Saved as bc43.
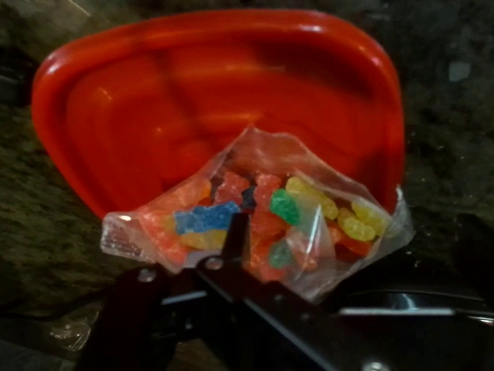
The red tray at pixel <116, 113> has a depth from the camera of 16.7 centimetres.
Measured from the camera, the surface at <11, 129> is 20.3 centimetres away.
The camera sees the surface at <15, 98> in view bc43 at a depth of 15.8 centimetres.
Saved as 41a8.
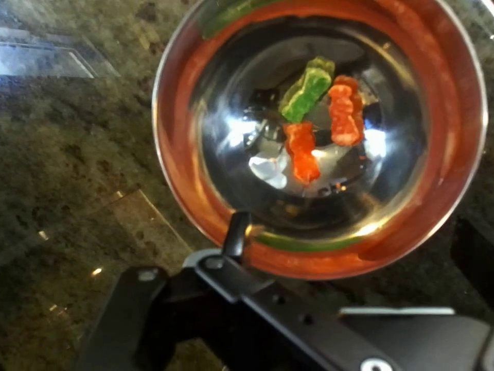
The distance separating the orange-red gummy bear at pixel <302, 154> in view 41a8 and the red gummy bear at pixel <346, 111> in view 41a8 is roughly 3.1 centimetres.
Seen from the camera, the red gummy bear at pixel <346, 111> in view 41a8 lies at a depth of 18.2 centimetres.
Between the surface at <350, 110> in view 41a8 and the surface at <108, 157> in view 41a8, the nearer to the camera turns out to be the surface at <350, 110> in view 41a8.
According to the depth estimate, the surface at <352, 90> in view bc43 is 14.6 centimetres from the camera.
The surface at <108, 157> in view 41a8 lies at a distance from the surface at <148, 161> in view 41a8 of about 2.6 centimetres.
